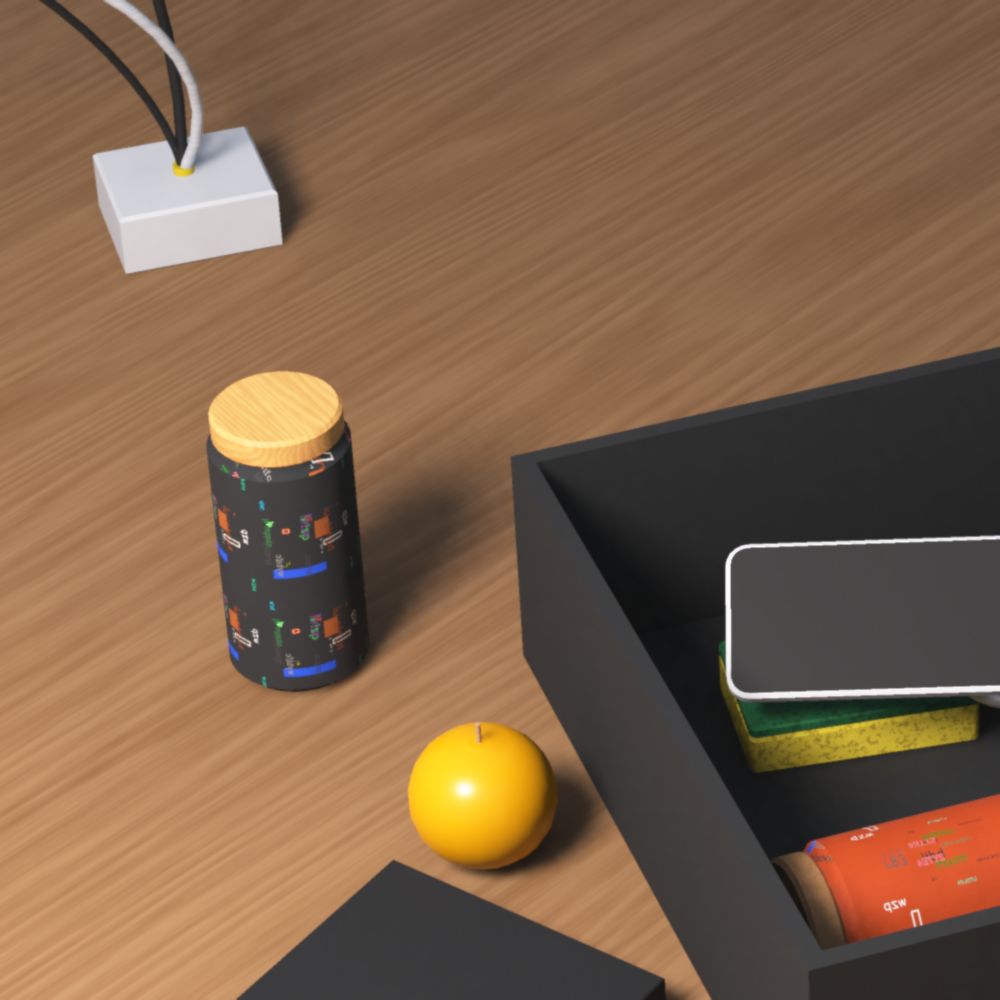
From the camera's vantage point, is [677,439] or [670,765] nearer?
[670,765]

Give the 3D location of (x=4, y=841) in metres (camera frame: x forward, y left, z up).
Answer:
(2.068, 0.235, -0.162)

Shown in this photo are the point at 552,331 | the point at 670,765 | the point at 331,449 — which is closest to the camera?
the point at 670,765

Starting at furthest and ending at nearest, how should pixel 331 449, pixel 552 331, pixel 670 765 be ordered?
pixel 552 331
pixel 331 449
pixel 670 765

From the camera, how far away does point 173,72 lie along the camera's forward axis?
96.81 inches

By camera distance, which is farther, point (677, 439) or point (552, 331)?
point (552, 331)

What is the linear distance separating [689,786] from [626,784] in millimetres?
115

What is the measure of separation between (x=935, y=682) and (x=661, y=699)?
0.160 meters

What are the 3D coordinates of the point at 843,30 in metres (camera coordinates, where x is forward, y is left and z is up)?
(2.668, -0.210, 0.287)

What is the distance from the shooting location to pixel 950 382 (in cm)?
214.3

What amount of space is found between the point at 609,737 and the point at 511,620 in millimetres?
176

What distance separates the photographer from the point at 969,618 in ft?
6.682

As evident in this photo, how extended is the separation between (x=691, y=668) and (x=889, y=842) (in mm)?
263

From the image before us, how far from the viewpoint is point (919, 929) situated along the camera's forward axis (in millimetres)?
1799

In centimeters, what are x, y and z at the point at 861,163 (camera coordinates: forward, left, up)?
(253.8, -21.0, 19.6)

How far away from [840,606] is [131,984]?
37.5cm

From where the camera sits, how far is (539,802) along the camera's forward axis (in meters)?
2.004

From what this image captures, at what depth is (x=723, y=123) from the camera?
101.72 inches

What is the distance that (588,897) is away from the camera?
2012mm

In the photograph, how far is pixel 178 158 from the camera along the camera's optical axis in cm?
248.9

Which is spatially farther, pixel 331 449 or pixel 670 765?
pixel 331 449

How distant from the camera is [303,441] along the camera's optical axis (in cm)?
206.7

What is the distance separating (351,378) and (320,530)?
0.972ft
